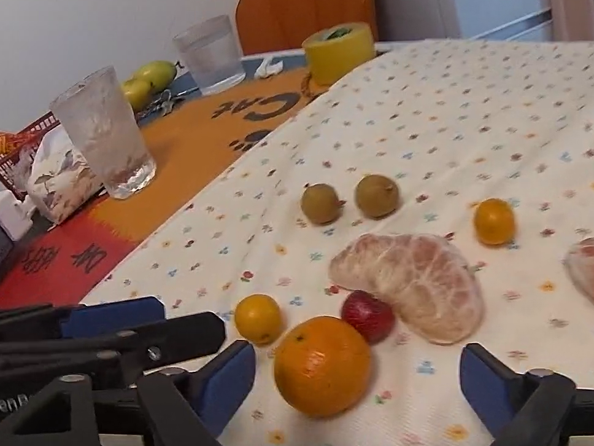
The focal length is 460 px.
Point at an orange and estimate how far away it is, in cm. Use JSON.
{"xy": [320, 359], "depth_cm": 18.0}
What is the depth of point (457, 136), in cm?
33.3
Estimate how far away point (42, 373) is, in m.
0.110
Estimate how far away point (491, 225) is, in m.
0.233
